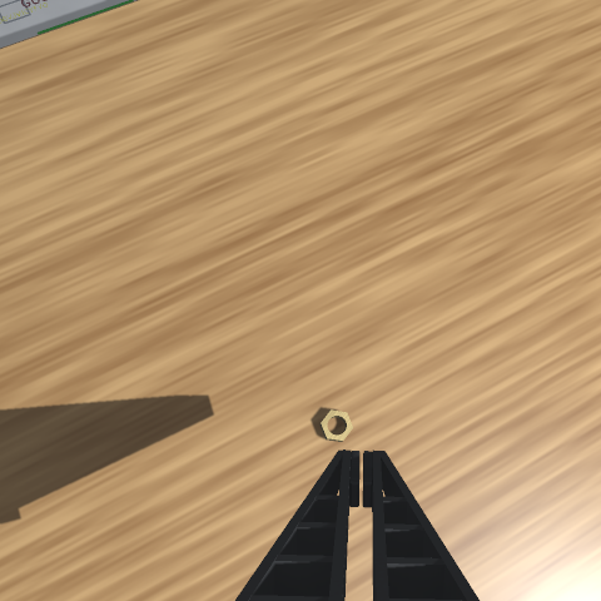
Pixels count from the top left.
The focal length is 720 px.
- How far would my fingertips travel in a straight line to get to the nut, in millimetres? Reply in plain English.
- Estimated at 69 mm.
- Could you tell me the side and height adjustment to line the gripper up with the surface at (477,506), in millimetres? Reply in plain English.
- Shift it 39 mm to the right and 45 mm down.
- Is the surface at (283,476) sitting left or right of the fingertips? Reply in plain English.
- Left for the surface at (283,476).
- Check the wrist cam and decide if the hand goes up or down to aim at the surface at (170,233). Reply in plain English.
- Go up to aim at the surface at (170,233).
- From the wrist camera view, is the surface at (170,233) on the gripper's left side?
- yes
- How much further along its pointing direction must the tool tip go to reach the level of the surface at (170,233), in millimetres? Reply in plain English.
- 92 mm or so.
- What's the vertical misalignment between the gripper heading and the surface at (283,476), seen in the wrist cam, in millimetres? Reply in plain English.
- Shift 32 mm down to line up.
